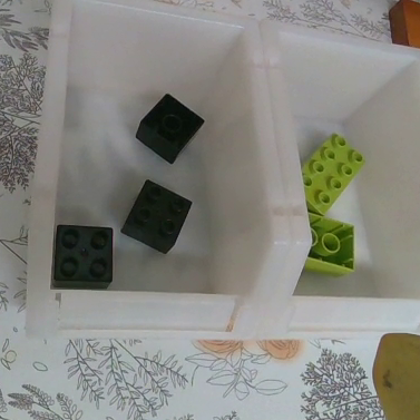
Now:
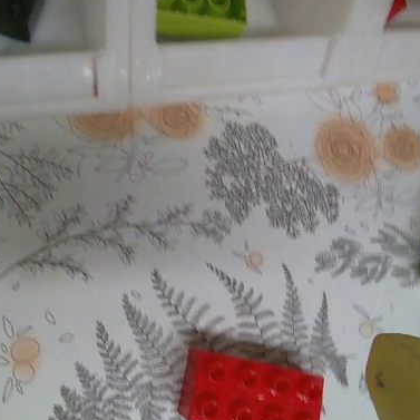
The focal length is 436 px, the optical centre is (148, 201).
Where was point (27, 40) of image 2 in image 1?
[164, 252]
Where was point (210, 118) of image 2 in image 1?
[309, 343]
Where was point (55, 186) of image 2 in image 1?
[170, 393]
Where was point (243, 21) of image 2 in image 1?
[350, 268]
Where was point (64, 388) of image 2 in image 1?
out of view
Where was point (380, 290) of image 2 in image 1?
out of view
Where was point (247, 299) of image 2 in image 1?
out of view
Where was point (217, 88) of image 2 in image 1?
[329, 333]
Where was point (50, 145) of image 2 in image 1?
[171, 351]
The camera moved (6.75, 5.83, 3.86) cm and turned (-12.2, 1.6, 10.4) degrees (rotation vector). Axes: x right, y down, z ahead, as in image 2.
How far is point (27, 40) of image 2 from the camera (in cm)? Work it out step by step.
In image 1: (164, 252)
Lens distortion: small
With the camera's turn undone = (164, 252) rotated by (12.2, -1.6, -10.4) degrees = (152, 157)
Parallax in x = 152 − 27 = 125 px
Pixels from centre = 152 − 148 = 4 px
Depth = (focal length × move right − pixels from centre × move ahead) ÷ parallax = (436 × 6.75 − 4 × 3.86) ÷ 125 = (2943 − 15.44) ÷ 125 = 2927.56 ÷ 125 = 23.4 cm
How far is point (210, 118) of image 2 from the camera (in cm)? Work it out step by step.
In image 1: (309, 343)
Lens distortion: small
With the camera's turn undone = (309, 343) rotated by (12.2, -1.6, -10.4) degrees = (303, 217)
Parallax in y = 217 − 118 = 99 px
Pixels from centre = 217 − 201 = 16 px
Depth = (focal length × move down − pixels from centre × move ahead) ÷ parallax = (436 × 5.83 − 16 × 3.86) ÷ 99 = (2541.88 − 61.76) ÷ 99 = 2480.12 ÷ 99 = 25.1 cm
